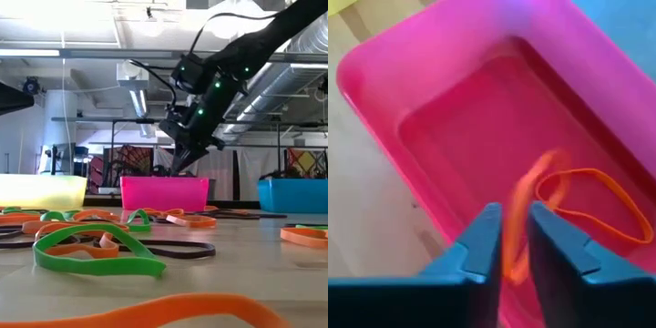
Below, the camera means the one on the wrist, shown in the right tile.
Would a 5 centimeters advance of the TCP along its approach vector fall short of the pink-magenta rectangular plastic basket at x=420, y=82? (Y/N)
Y

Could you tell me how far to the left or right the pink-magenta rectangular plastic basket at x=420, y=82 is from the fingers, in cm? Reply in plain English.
For the pink-magenta rectangular plastic basket at x=420, y=82: 5.5 centimeters to the left.

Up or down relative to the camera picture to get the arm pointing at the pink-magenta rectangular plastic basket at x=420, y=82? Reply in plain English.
Shift up, then it points at the pink-magenta rectangular plastic basket at x=420, y=82.

